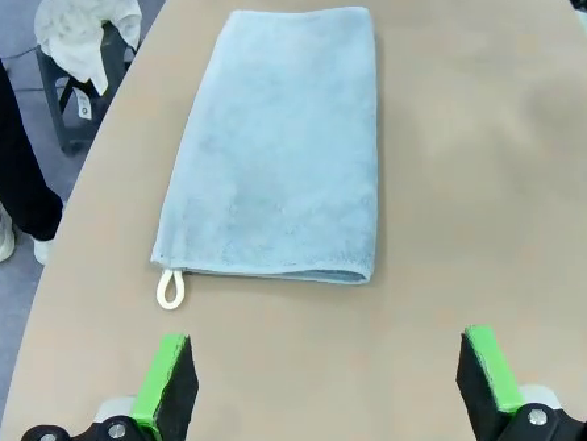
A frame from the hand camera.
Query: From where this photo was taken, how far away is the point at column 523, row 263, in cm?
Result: 37.6
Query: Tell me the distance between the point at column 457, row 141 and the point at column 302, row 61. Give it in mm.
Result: 187
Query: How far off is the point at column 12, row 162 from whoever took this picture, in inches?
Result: 37.1
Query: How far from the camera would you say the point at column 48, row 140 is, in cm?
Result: 160.4
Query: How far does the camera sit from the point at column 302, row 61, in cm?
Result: 49.9
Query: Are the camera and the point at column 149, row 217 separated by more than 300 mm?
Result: Yes.
